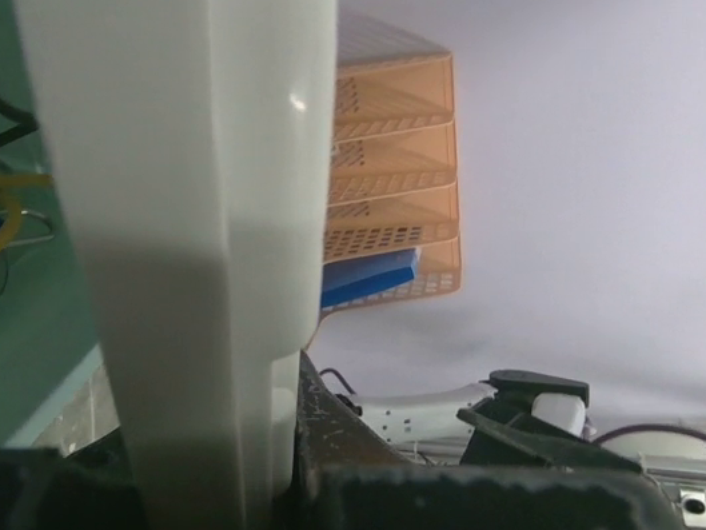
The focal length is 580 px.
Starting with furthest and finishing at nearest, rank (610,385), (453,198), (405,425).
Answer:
(610,385) → (453,198) → (405,425)

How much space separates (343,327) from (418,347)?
132mm

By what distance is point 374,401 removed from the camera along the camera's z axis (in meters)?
0.72

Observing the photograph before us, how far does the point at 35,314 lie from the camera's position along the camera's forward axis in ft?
0.90

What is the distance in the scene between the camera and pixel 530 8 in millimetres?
766

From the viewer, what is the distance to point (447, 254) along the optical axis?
35.73 inches

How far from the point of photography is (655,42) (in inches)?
29.83

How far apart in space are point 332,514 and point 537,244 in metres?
0.90

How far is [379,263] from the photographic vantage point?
802 mm

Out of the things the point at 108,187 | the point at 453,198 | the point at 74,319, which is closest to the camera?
the point at 108,187

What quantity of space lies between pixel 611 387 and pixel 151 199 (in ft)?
3.48

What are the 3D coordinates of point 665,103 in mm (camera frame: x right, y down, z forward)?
(395, -206, 786)

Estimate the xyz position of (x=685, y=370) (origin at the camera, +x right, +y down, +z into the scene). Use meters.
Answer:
(0.520, 0.167, 0.964)

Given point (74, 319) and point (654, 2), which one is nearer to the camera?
point (74, 319)

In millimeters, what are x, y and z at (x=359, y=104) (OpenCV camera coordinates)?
(7, -229, 838)

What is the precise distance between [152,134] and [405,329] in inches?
37.77

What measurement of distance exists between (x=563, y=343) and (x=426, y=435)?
357mm

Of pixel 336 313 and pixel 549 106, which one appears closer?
pixel 549 106

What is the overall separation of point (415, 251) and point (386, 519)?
780 mm

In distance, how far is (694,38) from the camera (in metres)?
0.75

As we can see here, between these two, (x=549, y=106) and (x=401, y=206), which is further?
(x=401, y=206)

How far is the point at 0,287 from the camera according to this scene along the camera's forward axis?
27.0 cm

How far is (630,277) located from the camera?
2.942 feet
